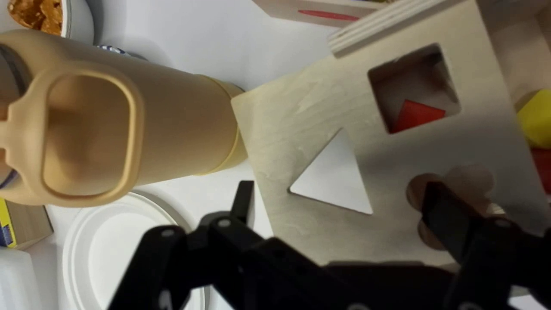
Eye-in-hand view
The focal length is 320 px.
Input: Does point [291, 35] sit beyond the 21cm mark from the camera? (yes/no)
Output: Yes.
Input: How far back from the lens is point [284, 193] in centimetres?
Output: I'd say 18.3cm.
Input: From point [80, 57], how far is point [283, 191] in centimetres?
Output: That's roughly 12.6cm.
Input: Estimate the camera's range to point [283, 191]. [centimetres]
Output: Its depth is about 18.3cm.
